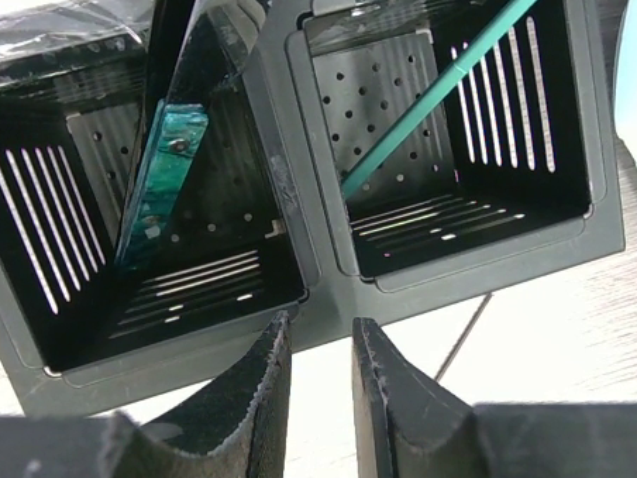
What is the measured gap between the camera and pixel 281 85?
0.148 m

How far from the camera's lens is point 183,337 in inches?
6.15

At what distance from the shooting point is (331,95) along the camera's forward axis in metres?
0.255

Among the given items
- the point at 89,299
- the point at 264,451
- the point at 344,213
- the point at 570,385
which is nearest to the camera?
the point at 264,451

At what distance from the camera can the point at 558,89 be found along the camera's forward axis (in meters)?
0.169

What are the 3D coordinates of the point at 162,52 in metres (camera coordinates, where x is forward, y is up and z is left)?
(0.137, 0.045, 0.038)

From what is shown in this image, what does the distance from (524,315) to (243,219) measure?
0.572 ft

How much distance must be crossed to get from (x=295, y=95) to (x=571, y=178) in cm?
9.2

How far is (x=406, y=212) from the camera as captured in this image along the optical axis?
9.41 inches

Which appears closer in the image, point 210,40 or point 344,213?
point 210,40

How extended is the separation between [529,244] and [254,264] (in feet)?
0.339

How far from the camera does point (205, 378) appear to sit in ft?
0.524

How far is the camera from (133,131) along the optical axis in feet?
0.807

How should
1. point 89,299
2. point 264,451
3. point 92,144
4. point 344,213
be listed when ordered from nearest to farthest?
point 264,451 → point 344,213 → point 89,299 → point 92,144

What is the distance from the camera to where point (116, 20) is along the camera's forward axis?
0.457ft

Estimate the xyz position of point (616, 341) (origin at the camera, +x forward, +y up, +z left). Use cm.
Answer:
(33.1, -6.3, -18.4)

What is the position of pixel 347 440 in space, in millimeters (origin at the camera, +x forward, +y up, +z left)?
(316, -117, -17)

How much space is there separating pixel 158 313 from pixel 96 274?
0.047 metres

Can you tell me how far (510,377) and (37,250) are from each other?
0.265 meters

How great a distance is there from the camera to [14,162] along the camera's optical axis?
174 mm

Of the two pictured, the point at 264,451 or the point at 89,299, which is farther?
the point at 89,299

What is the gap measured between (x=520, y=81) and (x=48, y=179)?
0.169 m

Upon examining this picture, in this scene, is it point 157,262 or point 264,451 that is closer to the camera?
point 264,451
